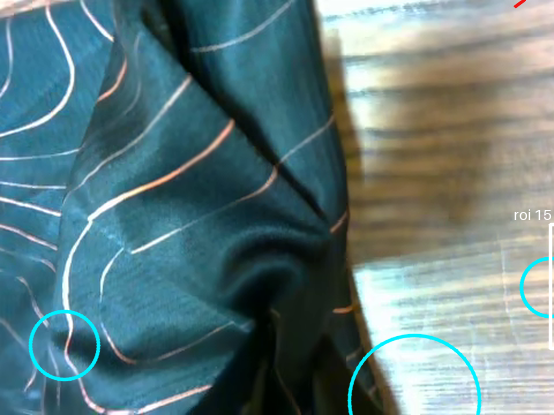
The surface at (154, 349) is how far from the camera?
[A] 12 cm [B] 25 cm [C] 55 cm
A
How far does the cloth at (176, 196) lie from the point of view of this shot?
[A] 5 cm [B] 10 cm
B
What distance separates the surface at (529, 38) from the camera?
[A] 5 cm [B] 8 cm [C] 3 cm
B
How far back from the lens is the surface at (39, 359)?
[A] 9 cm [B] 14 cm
B
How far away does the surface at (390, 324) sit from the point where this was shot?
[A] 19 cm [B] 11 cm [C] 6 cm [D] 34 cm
B
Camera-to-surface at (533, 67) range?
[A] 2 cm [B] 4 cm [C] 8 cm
C
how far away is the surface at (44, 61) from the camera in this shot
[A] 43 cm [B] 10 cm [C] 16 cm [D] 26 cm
B
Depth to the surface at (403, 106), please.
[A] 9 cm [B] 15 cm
A
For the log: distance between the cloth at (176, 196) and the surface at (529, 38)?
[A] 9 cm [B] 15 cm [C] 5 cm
A
